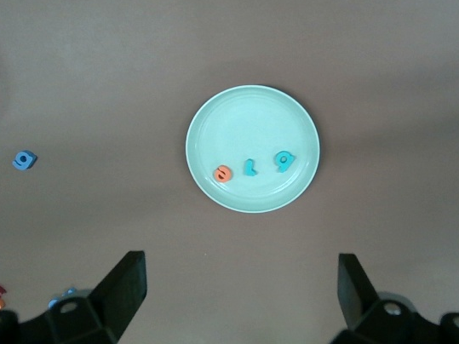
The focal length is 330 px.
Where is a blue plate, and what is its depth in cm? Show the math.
Pixel: (252, 143)
Opposite edges: (186, 149), (318, 149)
Apparent size = 318 − 186 = 132 px
Real size ≈ 19.7 cm
Distance = focal length × real size / apparent size = 330 × 19.7 / 132 = 49.2 cm
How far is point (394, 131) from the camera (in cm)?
50.0
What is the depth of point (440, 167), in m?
0.514
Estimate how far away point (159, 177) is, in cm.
53.1
